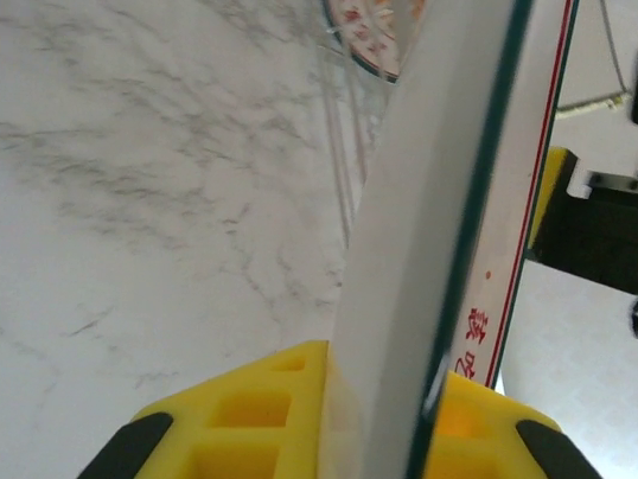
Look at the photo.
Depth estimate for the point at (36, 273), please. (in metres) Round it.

The range from the camera to the point at (36, 273) is 0.20 metres.

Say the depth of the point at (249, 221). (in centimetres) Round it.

Relative to the camera, the point at (249, 221) sits at a depth of 31 centimetres.

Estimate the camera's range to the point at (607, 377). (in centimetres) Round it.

The distance between the lens and the point at (607, 377) is 72 centimetres.

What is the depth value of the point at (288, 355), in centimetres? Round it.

The distance between the lens and the point at (288, 355) is 9 centimetres.

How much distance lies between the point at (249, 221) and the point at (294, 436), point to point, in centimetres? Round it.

Measured point to point, the point at (249, 221) and the point at (294, 436) are 26 centimetres apart.

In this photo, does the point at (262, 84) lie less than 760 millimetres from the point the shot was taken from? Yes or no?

Yes.

